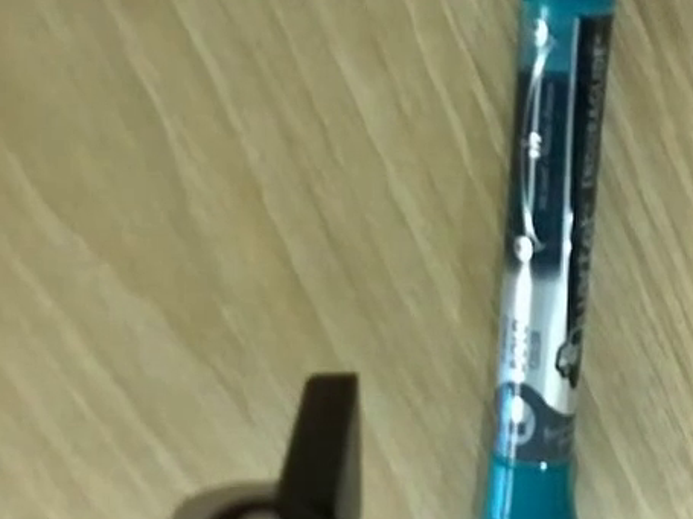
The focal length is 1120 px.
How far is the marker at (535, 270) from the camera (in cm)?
20.2
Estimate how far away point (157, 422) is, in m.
0.235
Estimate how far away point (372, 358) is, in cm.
22.6
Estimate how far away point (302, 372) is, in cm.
22.8
